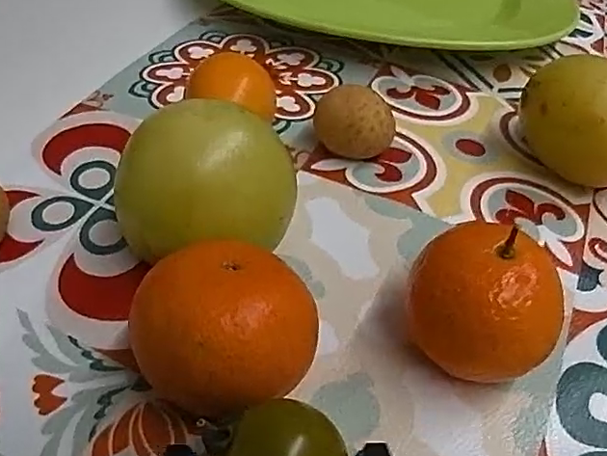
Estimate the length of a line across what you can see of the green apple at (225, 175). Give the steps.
Real span ≈ 4.6 cm
Edge pixels: (114, 187), (293, 168)
Span in the image = √((293 - 114)² + (187 - 168)²) = 180 px
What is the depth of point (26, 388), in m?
0.143
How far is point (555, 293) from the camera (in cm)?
12.9
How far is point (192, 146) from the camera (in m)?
0.140
